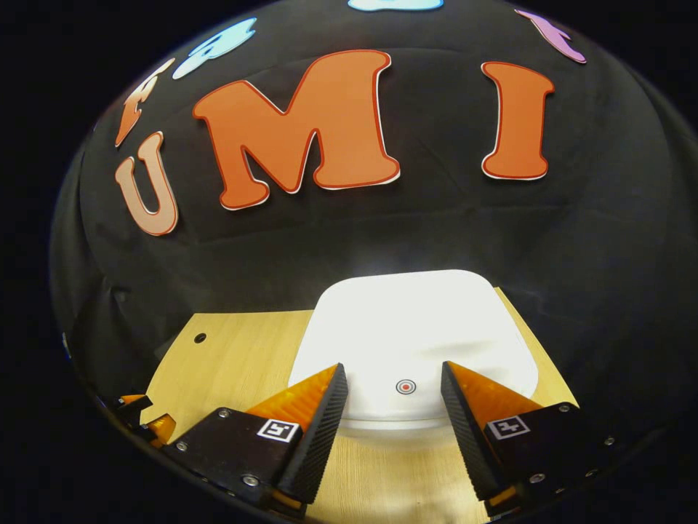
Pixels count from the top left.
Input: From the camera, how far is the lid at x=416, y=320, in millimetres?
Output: 216 millimetres.
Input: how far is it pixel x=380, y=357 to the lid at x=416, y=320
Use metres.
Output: It comes to 0.061 metres.
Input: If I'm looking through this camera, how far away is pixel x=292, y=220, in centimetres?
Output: I'd estimate 43.0 centimetres.
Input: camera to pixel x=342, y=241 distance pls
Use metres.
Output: Looks like 0.458 metres.
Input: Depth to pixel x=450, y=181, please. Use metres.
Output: Its depth is about 0.348 metres.
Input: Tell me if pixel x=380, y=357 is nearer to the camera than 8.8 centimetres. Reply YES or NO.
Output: NO
